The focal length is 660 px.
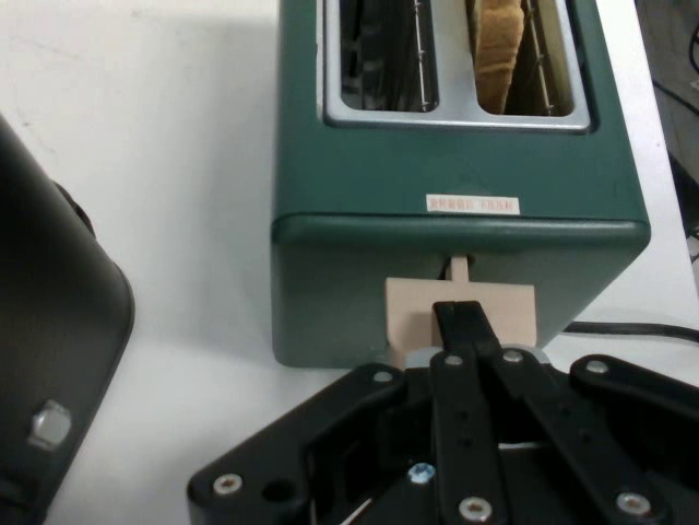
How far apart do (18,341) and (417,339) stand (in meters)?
0.147

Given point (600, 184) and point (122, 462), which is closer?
point (600, 184)

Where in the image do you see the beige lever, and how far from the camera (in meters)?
(504, 305), 0.216 meters

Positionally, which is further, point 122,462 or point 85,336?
point 122,462

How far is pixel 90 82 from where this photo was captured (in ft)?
1.374

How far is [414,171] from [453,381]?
9.9 centimetres

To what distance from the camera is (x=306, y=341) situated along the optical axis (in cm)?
30.4

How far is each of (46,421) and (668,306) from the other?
333 millimetres

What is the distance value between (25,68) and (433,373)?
0.385 m

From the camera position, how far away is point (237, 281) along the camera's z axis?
0.369 meters

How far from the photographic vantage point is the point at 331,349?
31.5 centimetres

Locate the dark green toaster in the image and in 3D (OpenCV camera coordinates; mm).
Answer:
(458, 152), at (36, -37, 223)

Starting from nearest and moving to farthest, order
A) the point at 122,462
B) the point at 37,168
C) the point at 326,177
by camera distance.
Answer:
the point at 326,177, the point at 37,168, the point at 122,462

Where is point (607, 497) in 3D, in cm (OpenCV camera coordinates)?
(3.6, 3.3, 9.5)

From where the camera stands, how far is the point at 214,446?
1.080ft

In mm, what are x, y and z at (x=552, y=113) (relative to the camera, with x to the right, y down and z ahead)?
(77, -56, 253)

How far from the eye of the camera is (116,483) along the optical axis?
0.317m

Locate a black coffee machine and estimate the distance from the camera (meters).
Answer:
(56,340), 0.269 meters

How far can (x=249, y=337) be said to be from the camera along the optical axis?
1.166ft

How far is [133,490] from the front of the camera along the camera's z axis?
0.317 metres
